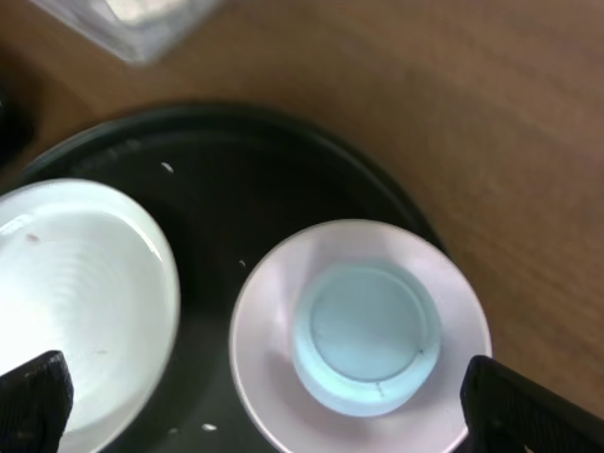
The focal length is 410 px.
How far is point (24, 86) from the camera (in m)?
0.37
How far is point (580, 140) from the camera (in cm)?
26.9
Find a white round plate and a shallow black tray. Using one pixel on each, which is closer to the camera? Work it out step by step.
White round plate: pixel (305, 428), depth ≈ 20.3 cm
Shallow black tray: pixel (237, 175), depth ≈ 29.6 cm
Depths: 20.3 < 29.6
Closer to the camera: white round plate
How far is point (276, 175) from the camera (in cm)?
29.1
